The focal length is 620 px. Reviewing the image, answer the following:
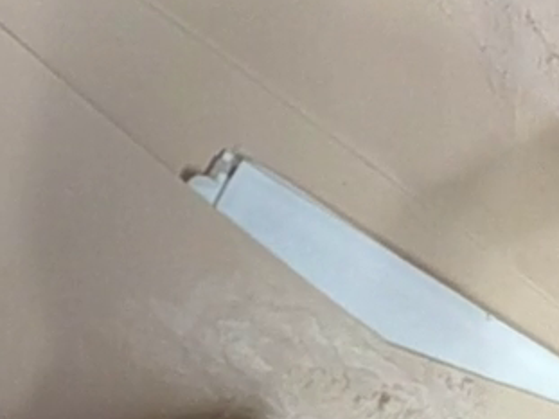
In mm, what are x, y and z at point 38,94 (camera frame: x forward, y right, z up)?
(87, -36, 17)

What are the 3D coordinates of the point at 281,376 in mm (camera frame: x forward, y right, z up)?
(105, 0, -29)

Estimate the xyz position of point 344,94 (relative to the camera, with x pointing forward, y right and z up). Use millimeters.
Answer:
(108, 12, 20)

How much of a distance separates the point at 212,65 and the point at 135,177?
0.022m

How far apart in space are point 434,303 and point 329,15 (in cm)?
5.8

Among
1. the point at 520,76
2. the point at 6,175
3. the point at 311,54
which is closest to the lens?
the point at 6,175

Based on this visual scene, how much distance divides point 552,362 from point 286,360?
0.234ft

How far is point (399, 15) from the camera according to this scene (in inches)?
4.40

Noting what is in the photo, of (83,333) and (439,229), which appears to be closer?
(83,333)

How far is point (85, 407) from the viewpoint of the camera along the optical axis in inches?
3.55

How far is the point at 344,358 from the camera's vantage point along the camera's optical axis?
11.0 centimetres

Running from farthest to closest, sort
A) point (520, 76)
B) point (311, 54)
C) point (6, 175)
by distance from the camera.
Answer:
1. point (520, 76)
2. point (311, 54)
3. point (6, 175)

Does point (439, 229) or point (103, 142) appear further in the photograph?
point (439, 229)

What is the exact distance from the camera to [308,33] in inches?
4.11

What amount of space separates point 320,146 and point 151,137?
3.0 centimetres

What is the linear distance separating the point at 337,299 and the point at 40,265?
5.1cm

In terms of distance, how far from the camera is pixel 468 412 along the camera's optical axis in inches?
4.86

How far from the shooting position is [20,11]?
0.085 m

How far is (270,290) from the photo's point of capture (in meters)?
0.104

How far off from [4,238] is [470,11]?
99 mm

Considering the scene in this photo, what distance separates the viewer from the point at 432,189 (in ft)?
0.384

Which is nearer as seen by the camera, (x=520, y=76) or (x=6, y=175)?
(x=6, y=175)

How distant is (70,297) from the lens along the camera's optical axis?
8.9cm
